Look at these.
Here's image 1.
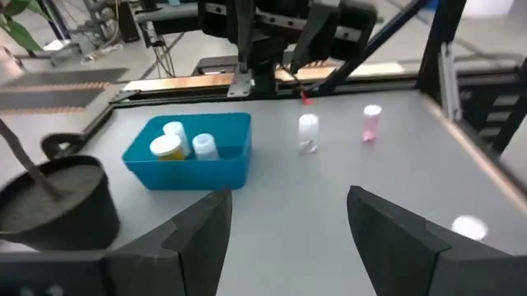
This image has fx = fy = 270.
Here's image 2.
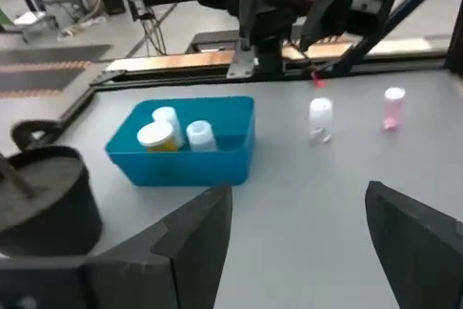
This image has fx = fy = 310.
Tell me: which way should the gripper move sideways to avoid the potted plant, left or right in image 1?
Right.
